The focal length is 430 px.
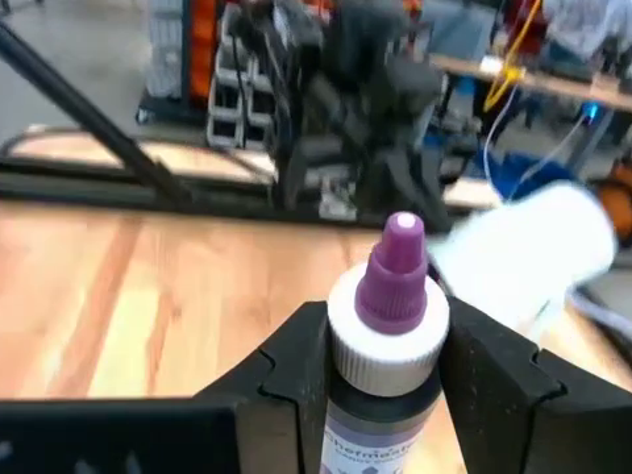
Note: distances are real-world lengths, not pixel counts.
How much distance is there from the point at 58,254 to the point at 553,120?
389.6 cm

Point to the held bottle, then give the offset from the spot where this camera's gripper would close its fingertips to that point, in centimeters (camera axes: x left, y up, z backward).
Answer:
[387, 345], offset (0.3, -0.3, 2.3)

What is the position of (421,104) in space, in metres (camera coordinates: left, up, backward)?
(-0.080, 0.099, -0.317)

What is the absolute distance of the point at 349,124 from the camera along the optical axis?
327 millimetres

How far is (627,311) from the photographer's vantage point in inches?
73.59

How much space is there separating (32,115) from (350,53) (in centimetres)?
233.4

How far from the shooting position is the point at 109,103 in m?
2.333

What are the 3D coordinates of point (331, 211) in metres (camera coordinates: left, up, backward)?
(-0.020, 0.033, -0.545)

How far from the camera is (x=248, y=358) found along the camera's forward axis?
0.073 m

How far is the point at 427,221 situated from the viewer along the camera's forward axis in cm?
31.9

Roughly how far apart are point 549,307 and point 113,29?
374.3 cm

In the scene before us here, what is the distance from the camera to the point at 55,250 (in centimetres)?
43.4

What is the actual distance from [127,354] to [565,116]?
12.965ft

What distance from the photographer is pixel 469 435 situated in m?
0.082

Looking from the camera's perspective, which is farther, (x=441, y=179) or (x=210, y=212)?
(x=210, y=212)

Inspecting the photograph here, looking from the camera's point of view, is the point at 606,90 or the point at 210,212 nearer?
the point at 210,212

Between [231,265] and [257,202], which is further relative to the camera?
[257,202]

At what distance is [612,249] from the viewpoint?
340mm
